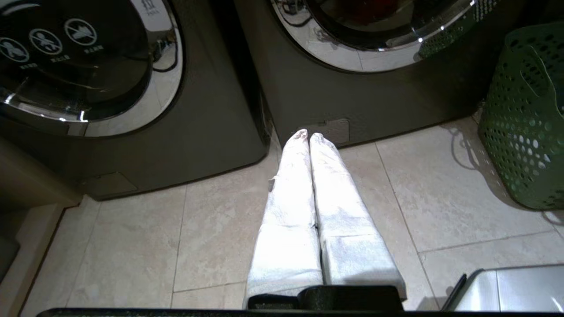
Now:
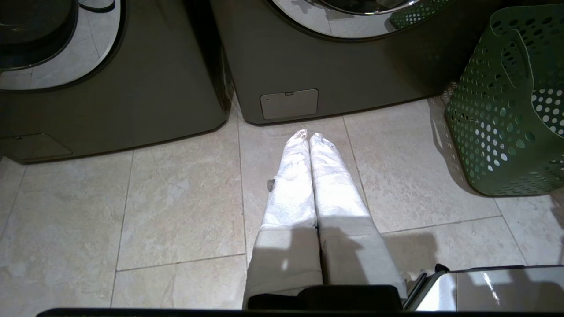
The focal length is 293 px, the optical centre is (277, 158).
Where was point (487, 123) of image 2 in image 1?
[519, 134]
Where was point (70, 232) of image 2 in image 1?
[134, 258]
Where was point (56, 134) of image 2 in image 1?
[126, 172]
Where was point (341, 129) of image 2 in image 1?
[374, 154]
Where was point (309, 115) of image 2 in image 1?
[342, 143]
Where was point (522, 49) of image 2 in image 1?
[538, 61]
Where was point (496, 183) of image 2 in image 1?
[540, 193]
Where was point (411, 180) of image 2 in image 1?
[449, 198]
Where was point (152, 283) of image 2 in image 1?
[204, 303]
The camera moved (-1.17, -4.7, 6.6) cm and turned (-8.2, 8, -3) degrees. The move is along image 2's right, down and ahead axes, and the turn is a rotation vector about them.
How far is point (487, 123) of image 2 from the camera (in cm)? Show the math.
In image 1: (519, 134)
Lens distortion: too large to triangulate
Estimated depth ≈ 65.1 cm
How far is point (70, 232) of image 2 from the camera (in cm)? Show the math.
In image 1: (134, 258)
Lens distortion: small
Corrected for the turn = (134, 258) rotated by (8.2, -8, 3) degrees = (82, 210)
Shift in y = 210 - 232 = -22 px
Pixels from centre = 210 - 158 = 52 px
Depth = (focal length * move down - pixels from centre * move ahead) / shift = (293 * (-4.7) - 52 * 6.6) / (-22) = (-1377.1 - 343.2) / (-22) = -1720.3 / (-22) = 78.2 cm
